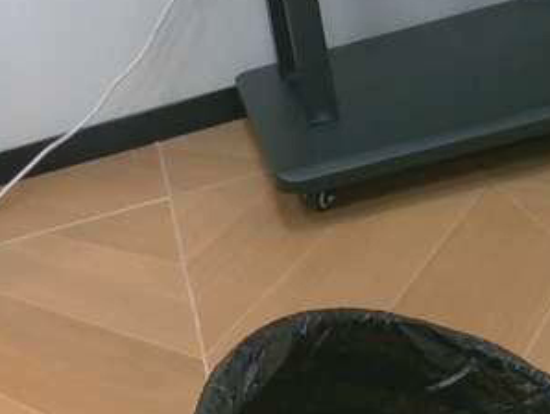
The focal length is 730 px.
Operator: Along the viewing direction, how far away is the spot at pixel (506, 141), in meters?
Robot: About 0.913 meters from the camera.
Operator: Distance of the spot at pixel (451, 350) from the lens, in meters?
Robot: Estimated at 0.276 meters.
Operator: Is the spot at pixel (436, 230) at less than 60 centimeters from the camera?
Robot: no
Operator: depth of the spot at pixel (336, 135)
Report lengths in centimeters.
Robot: About 95.8 centimeters.
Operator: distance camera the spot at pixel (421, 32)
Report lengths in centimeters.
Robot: The camera is 123.5 centimeters from the spot at pixel (421, 32).
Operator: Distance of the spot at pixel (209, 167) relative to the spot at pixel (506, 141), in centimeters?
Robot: It's about 44.5 centimeters.
